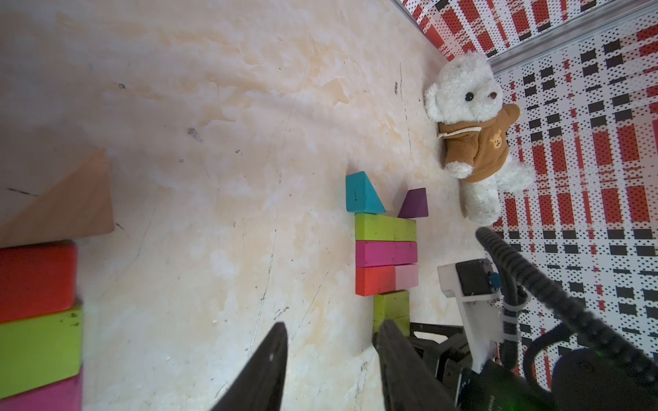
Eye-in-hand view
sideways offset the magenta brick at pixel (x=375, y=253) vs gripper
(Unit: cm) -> Right 5.2 centimetres
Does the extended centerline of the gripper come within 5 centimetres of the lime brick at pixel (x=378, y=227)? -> No
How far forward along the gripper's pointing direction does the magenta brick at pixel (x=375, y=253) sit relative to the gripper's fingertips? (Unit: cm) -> 16.0 centimetres
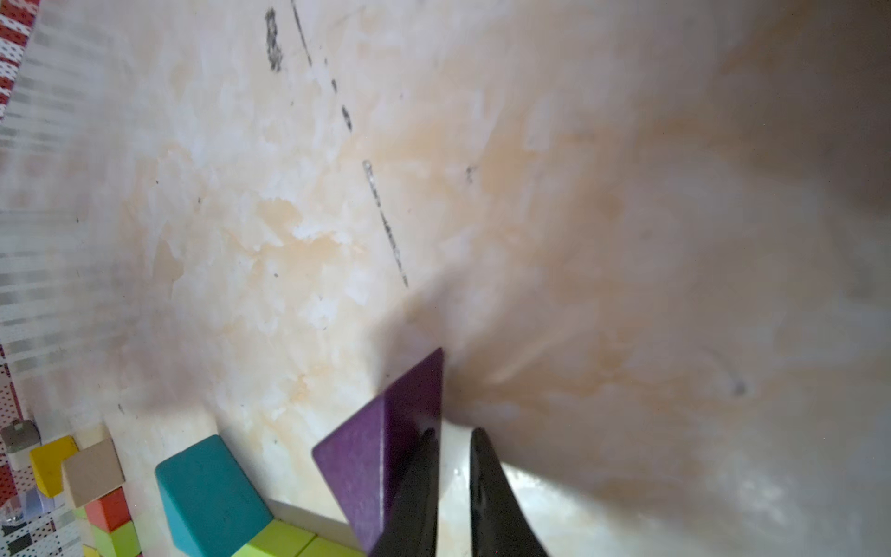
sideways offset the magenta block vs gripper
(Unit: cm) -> Left 2.3 centimetres
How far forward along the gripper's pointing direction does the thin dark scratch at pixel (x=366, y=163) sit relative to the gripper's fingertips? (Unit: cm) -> 4.9 centimetres
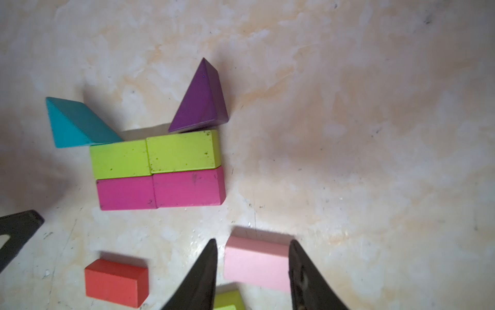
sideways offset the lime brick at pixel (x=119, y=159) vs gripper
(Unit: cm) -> Left 11.8 centimetres
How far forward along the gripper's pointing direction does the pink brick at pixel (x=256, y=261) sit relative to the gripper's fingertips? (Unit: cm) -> 2.8 centimetres
